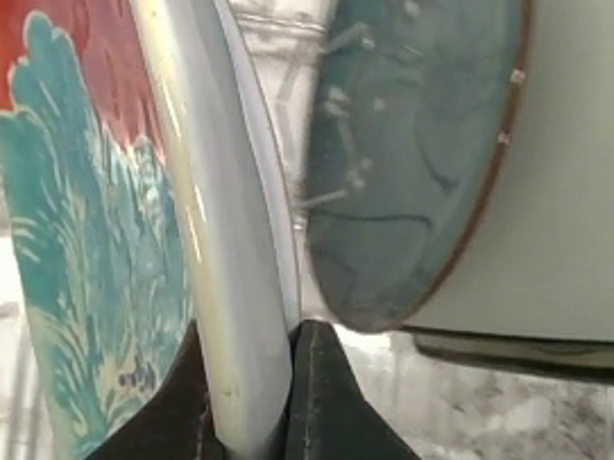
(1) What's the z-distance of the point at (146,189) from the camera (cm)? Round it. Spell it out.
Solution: Eighteen centimetres
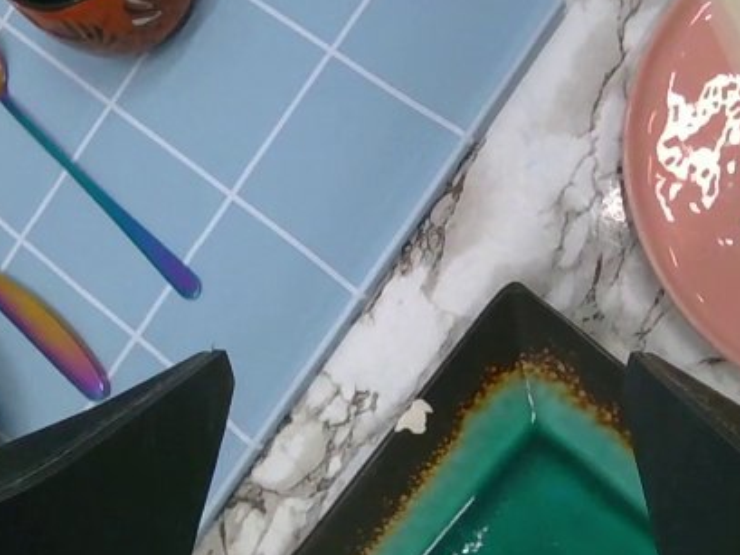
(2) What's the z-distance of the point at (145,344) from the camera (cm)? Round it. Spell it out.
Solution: Thirty-five centimetres
